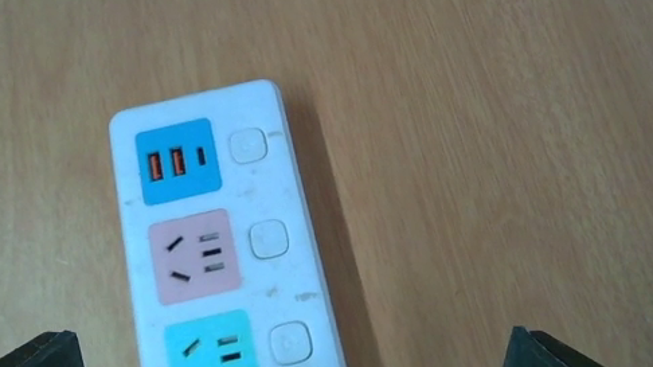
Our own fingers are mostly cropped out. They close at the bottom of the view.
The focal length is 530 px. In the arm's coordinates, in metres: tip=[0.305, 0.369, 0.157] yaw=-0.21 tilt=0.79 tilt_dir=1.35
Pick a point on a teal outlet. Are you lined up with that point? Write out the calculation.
Teal outlet: at (210, 350)
Spot straight below the gripper: (293, 359)
Gap right in the picture ~ -0.032 m
Gap up in the picture ~ 0.003 m
Picture right, in the arm's axes = (cos(yaw), sin(yaw)) = (cos(-0.21), sin(-0.21)) = (0.978, -0.208)
Picture up, in the arm's axes = (-sin(yaw), cos(yaw)) = (0.208, 0.978)
Move = gap right * picture right + gap up * picture up = -0.032 * (0.978, -0.208) + 0.003 * (0.208, 0.978) = (-0.031, 0.010) m
Target = tip + move = (0.305, 0.369) + (-0.031, 0.010) = (0.274, 0.379) m
Distance to move = sqrt((-0.031)**2 + 0.010**2) = 0.033 m
Lined up (within 0.02 m)? 0.033 >= 0.02, so no
